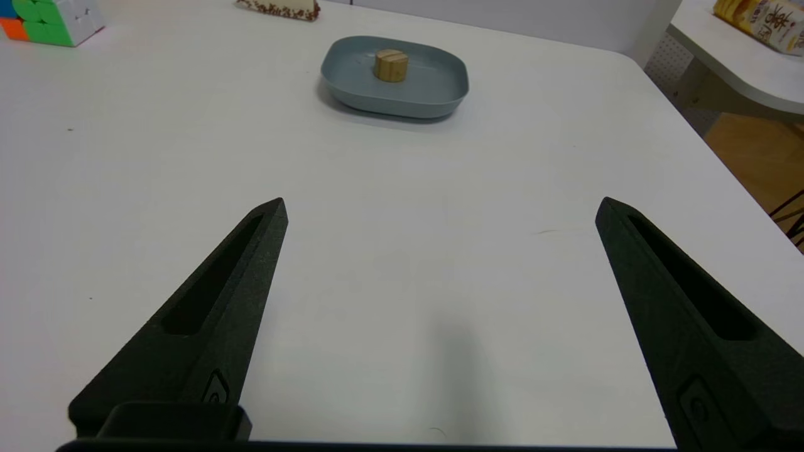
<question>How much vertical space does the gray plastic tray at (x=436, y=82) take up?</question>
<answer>0.9 inches.</answer>
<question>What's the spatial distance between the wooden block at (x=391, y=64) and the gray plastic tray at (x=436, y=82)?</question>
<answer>2.1 inches.</answer>
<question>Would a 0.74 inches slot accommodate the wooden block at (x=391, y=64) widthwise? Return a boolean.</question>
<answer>False</answer>
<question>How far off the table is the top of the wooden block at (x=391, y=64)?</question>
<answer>1.0 inches.</answer>
